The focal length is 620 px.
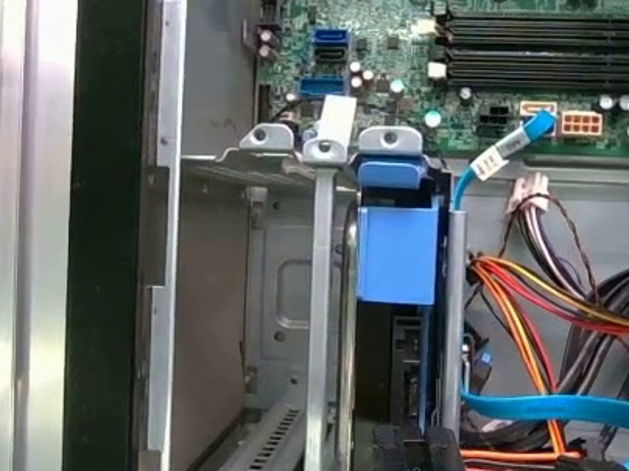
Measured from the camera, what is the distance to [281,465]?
24.1 centimetres

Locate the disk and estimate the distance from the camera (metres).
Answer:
(394, 261), 0.168 metres

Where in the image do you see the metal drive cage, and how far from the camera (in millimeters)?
(319, 311), 175 millimeters

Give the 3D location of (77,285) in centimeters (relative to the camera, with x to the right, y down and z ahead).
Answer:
(-6.1, 1.3, 16.5)

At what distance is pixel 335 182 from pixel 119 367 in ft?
0.250

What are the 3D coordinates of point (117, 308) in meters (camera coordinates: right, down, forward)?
(-0.051, 0.019, 0.164)

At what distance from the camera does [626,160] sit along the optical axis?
0.293 m

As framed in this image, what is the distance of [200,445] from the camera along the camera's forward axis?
248 millimetres

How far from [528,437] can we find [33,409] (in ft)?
0.897

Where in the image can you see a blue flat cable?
[570,412]

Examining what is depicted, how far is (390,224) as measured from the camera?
0.550 ft

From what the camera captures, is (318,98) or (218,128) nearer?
(218,128)

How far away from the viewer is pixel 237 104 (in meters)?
0.295

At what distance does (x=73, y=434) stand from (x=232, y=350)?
0.142 metres

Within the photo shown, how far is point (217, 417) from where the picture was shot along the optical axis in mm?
276

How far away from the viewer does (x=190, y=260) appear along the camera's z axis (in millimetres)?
243

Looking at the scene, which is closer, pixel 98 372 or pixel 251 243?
pixel 98 372

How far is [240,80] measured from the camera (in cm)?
29.9

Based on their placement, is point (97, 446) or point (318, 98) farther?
point (318, 98)

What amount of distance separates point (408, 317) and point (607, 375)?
0.185 metres
